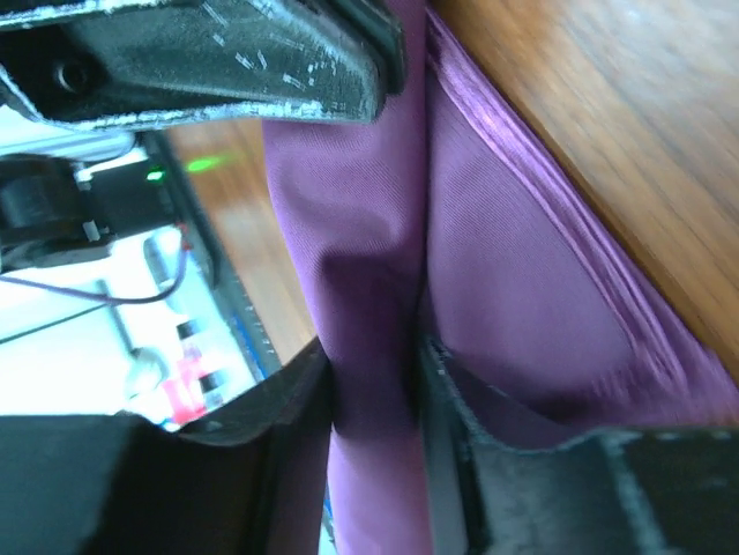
**Question:** From this vantage point, how far off is the napkin at pixel (520, 301) in centimetres? Leave out the unit.
**Answer:** 10.7

**Question:** Depth estimate for the spot at pixel (230, 148), please. [centimetres] Leave out the unit.
**Answer:** 25.8

**Question:** Determine whether the spot at pixel (19, 180) is positioned farther from the camera than the spot at pixel (135, 108). (yes/no)
**Answer:** yes

**Question:** The spot at pixel (129, 82) vs the spot at pixel (693, 56): is the first one farther from the camera? (yes/no)
**Answer:** yes

**Question:** How far is the spot at pixel (92, 316) beyond the spot at pixel (219, 318) as seen from the camera in centimetres? Leave out the unit.
**Answer:** 156.1

**Question:** need distance the spot at pixel (230, 148) to the napkin at pixel (520, 301)
[centimetres] Leave out the unit.
**Answer:** 20.8

